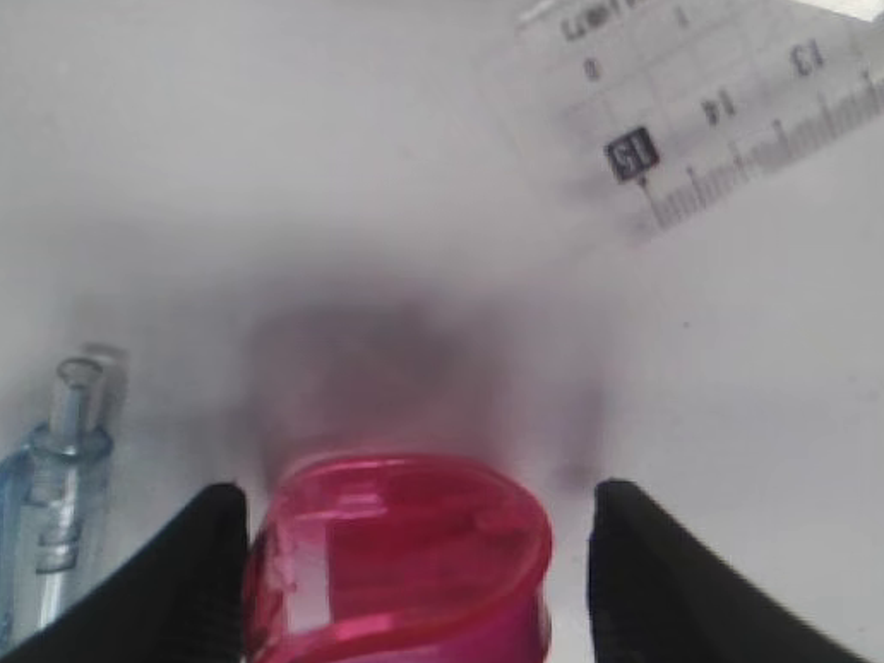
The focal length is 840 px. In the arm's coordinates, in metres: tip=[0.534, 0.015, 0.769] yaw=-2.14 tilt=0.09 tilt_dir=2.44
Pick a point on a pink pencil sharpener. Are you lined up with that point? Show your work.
Pink pencil sharpener: pixel (401, 590)
Going straight down, the gripper lands at: (421, 542)
Offset right in the picture ≈ -0.003 m
Offset up in the picture ≈ 0.010 m (measured in the arm's xy plane; from this camera angle, the point appears below the landing spot)
Picture right, in the arm's axes = (cos(yaw), sin(yaw)) = (cos(-2.14), sin(-2.14)) = (-0.539, -0.842)
Picture up, in the arm's axes = (-sin(yaw), cos(yaw)) = (0.842, -0.539)
Move = offset right × picture right + offset up × picture up = -0.003 × (-0.539, -0.842) + 0.010 × (0.842, -0.539) = (0.010, -0.003) m
New position = tip + move = (0.534, 0.015) + (0.010, -0.003) = (0.544, 0.012) m
Distance to move = √(0.010² + (-0.003)²) = 0.010 m
Lined up (within 0.02 m)? 0.010 < 0.02, so yes
